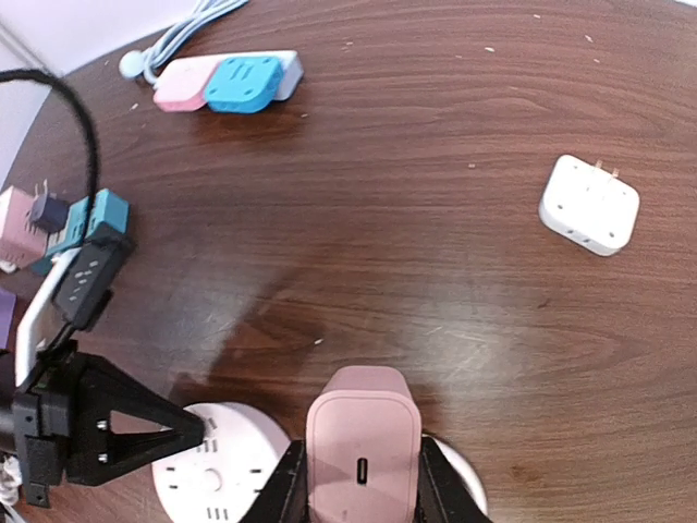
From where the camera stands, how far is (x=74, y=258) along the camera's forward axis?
142mm

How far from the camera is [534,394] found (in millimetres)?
194

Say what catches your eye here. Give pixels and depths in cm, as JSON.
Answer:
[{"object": "white adapter", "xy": [588, 205], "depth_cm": 20.7}, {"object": "pink plug", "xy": [363, 451], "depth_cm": 8.0}]

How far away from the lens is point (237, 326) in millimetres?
251

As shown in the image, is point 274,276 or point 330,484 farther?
point 274,276

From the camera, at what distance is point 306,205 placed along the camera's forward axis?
271mm

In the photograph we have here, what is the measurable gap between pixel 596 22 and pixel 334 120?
308mm

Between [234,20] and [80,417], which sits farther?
[234,20]

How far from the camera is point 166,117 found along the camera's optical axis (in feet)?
1.165

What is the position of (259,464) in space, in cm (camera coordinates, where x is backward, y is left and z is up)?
(-18.6, 5.4, -11.9)

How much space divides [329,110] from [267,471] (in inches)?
10.84

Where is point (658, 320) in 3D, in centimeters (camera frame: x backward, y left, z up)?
(-18.6, -20.3, -4.1)

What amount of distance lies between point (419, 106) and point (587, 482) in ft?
0.979

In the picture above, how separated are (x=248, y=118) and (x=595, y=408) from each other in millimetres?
360

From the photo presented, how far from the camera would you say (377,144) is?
276 millimetres

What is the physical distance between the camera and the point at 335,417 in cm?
8.3

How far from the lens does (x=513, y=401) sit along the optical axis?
0.196 metres

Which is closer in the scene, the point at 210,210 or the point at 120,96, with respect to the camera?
the point at 210,210
